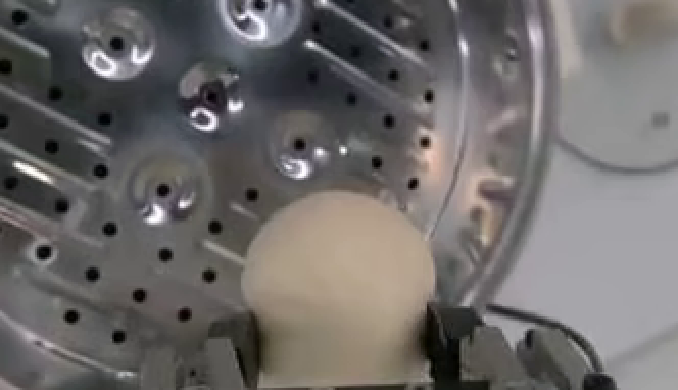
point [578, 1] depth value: 22.1 in.
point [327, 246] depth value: 9.1 in.
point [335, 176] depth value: 13.4 in.
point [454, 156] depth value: 13.9 in.
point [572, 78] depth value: 22.5 in.
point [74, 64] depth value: 11.7 in.
